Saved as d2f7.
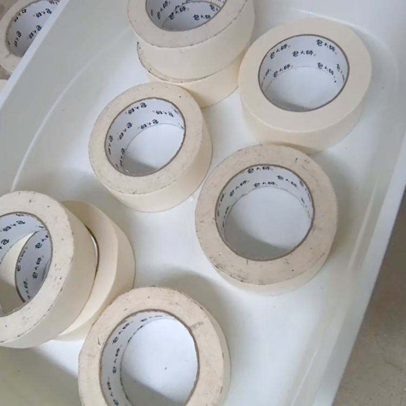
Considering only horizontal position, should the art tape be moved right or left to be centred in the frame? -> Left
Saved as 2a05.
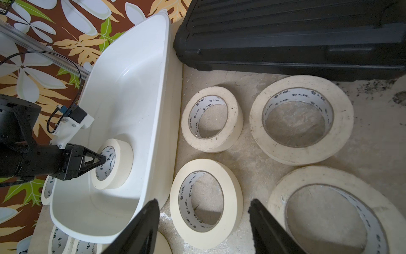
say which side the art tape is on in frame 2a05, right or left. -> Left
